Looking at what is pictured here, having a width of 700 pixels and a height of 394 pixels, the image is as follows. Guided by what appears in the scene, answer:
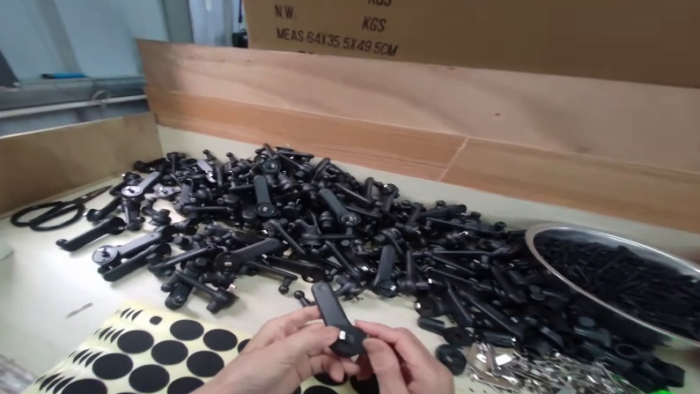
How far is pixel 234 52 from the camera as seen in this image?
0.507 metres

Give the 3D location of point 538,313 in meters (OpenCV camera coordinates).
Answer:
(0.240, 0.204, 0.407)

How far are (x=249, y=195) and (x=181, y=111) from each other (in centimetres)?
35.9

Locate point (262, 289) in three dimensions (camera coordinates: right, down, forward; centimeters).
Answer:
(-12.5, 17.7, 36.7)

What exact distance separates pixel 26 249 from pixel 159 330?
30.0 centimetres

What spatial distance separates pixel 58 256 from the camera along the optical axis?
328mm

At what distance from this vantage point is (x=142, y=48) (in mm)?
535

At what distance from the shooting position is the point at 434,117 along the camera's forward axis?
0.531 meters

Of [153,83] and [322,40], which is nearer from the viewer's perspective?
[322,40]

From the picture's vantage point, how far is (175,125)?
62.2 centimetres

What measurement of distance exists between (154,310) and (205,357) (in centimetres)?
10.3

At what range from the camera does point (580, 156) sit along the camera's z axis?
0.525 meters

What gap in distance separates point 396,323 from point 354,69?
20.81 inches

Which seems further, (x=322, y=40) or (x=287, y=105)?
(x=287, y=105)

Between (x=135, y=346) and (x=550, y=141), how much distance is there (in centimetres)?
68.6

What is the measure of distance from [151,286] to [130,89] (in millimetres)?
641

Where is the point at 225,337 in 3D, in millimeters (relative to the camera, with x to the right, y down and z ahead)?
(-141, 214, 279)

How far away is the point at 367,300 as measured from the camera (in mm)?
397

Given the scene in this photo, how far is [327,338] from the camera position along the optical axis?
23.2 cm

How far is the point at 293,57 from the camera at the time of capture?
1.644 ft
